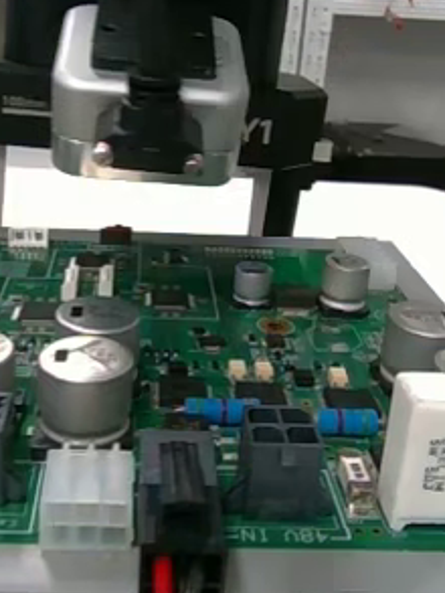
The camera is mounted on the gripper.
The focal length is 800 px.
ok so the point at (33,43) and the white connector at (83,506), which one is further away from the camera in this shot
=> the point at (33,43)
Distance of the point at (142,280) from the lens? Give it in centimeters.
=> approx. 22.8 centimetres
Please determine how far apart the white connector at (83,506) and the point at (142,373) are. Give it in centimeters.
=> approx. 6.1 centimetres
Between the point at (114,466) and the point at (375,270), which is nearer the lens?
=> the point at (114,466)
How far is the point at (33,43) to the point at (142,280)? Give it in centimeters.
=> approx. 7.2 centimetres
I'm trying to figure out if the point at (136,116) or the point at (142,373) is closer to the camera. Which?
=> the point at (136,116)
